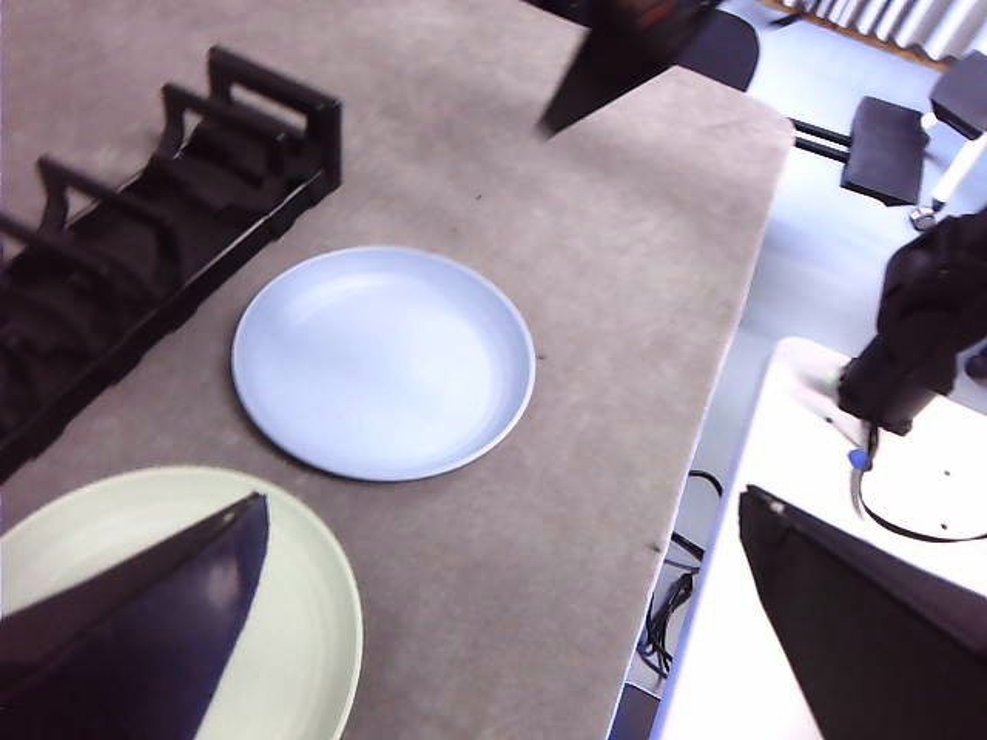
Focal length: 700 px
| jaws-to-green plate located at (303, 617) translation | left: 0.108 meters; down: 0.182 meters; forward: 0.190 meters |
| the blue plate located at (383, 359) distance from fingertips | 0.375 meters |
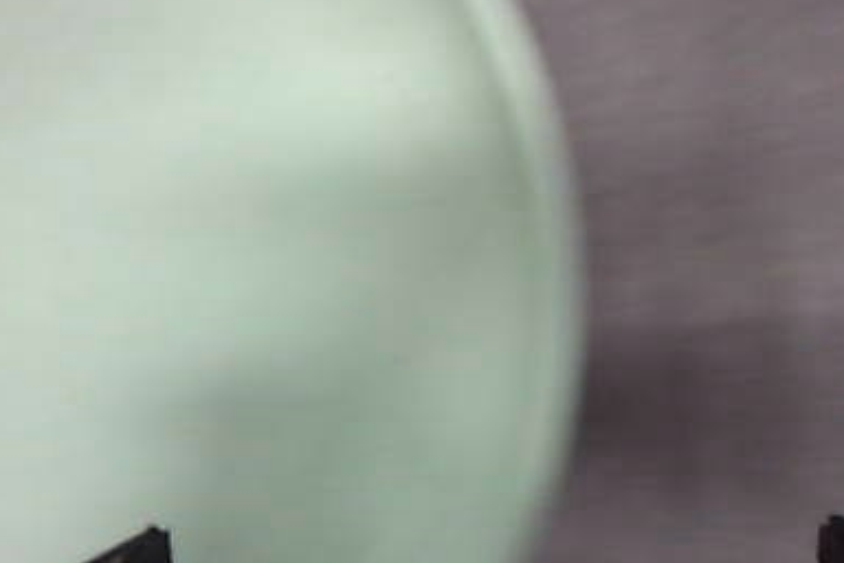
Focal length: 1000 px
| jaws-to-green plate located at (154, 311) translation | left: 0.072 meters; up: 0.006 meters; forward: 0.086 meters |
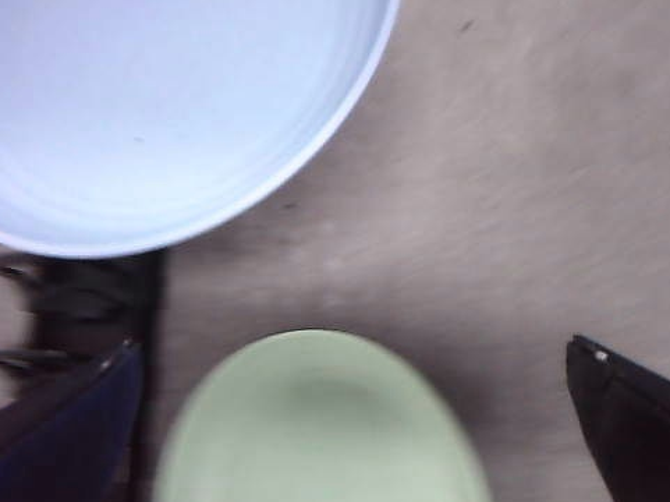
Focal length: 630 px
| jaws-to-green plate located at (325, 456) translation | left: 0.018 meters; down: 0.178 meters; forward: 0.183 meters |
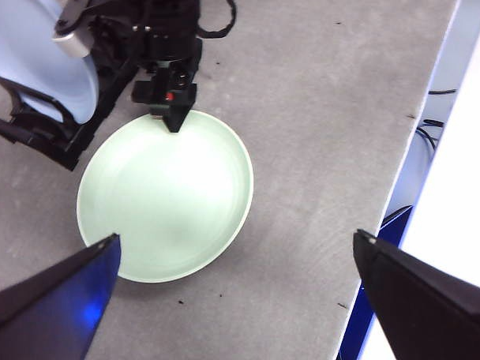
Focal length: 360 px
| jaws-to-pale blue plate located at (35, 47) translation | left: 0.241 meters; up: 0.059 meters; forward: 0.336 meters |
